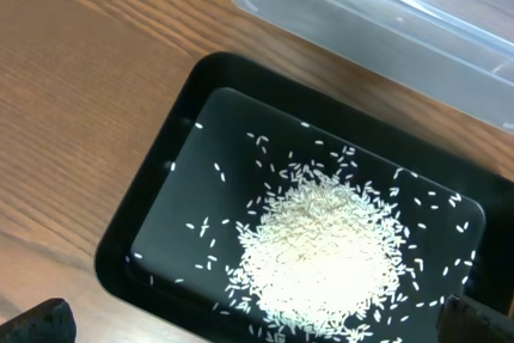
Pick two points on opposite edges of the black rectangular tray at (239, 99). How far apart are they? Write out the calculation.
True size ≈ 24.5 cm
Edge pixels: (144, 161), (437, 296)
Apparent size = √((437 − 144)² + (296 − 161)²) = 323 px
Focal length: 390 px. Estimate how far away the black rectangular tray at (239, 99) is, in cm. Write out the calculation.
Distance from the camera = focal length × true size / apparent size = 390 × 24.5 / 323 = 29.6 cm
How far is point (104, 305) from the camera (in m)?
0.282
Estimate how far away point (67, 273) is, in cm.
28.5
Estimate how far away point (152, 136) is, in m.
0.308
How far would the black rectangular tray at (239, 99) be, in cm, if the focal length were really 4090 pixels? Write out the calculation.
Distance from the camera = focal length × true size / apparent size = 4090 × 24.5 / 323 = 310.2 cm
